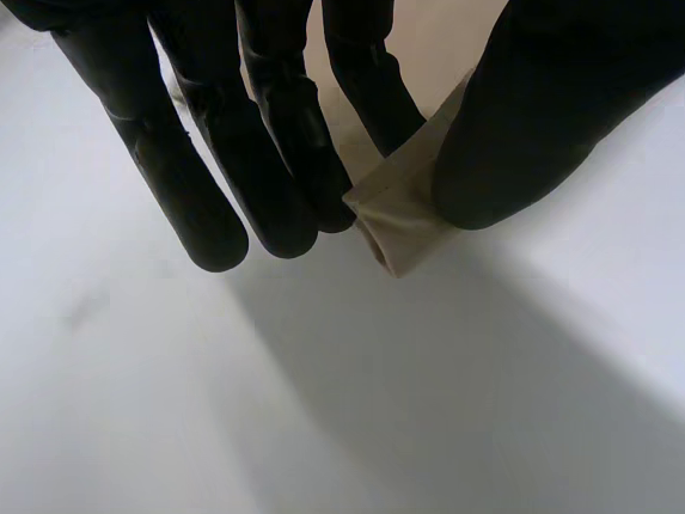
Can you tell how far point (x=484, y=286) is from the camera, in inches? 10.3 in
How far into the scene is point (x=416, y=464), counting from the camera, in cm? 23.7 cm
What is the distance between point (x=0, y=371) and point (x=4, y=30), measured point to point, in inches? 19.2 in
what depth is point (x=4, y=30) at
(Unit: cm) 59.5 cm
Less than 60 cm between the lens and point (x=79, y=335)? yes
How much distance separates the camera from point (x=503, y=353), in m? 0.246 m
